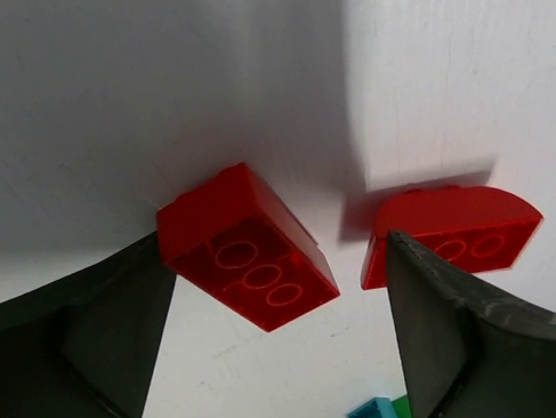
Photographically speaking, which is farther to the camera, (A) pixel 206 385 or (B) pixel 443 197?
(A) pixel 206 385

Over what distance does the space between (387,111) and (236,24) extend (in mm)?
56

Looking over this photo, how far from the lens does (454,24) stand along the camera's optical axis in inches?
4.73

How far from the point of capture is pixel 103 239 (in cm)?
14.5

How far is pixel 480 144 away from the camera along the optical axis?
160 millimetres

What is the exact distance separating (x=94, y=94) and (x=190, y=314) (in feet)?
0.355

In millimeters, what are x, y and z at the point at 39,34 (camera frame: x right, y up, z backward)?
(-51, 37, -96)

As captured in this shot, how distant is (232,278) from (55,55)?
78 mm

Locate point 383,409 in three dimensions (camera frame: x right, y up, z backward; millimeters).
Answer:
(80, -152, -342)

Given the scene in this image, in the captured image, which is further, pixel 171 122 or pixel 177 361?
pixel 177 361

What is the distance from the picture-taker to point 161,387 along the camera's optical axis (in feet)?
0.755

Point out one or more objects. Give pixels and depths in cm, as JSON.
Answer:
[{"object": "red rounded brick", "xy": [452, 230], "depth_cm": 15.2}, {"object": "red block", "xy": [247, 247], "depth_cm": 13.2}]

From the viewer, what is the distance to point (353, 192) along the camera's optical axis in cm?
16.1

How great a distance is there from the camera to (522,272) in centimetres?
25.1

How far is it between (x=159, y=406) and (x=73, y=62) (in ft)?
0.655

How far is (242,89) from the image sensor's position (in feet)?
0.388

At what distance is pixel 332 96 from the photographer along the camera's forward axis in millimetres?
127

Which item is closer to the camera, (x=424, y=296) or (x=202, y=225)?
(x=424, y=296)
